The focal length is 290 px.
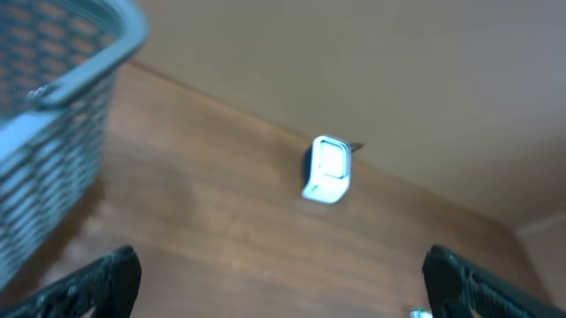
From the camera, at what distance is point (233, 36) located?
0.58 metres

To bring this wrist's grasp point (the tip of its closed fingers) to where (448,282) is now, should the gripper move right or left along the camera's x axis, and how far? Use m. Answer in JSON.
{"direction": "right", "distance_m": 0.048}

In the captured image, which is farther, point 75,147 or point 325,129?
point 325,129

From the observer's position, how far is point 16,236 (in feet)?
0.89

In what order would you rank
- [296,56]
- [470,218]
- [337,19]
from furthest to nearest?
[470,218]
[296,56]
[337,19]

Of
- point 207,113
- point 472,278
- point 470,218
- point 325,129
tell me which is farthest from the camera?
point 470,218

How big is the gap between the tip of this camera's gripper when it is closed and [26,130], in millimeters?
207

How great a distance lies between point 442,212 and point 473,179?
0.13 meters

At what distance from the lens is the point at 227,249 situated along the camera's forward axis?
479 mm

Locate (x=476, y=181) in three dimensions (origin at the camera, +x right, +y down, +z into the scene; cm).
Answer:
(55.5, 6.3, 81.8)

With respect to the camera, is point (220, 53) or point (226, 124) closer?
point (220, 53)

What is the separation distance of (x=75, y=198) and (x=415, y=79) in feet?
2.14

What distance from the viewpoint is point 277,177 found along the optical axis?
62.7 centimetres

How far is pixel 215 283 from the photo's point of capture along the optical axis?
437mm

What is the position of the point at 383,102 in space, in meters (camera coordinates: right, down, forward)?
(0.231, -0.134, 0.662)

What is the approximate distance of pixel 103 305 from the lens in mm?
78

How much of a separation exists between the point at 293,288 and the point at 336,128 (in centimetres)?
40.3

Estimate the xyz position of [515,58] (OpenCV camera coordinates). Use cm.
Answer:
(45.6, -19.9, 55.8)

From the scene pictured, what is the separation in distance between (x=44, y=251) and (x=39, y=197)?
0.14 m

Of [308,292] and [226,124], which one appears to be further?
[226,124]

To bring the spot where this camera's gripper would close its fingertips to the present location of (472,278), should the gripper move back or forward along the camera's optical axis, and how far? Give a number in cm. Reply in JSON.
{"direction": "back", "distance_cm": 2.4}

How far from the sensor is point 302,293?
48.9cm

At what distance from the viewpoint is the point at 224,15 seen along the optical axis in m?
0.55

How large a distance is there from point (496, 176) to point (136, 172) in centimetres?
90.4

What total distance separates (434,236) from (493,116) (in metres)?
0.33

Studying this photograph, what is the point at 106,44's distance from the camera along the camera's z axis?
0.31 m

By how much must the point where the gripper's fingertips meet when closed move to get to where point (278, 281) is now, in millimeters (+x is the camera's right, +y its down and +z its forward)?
(-8, 171, 387)
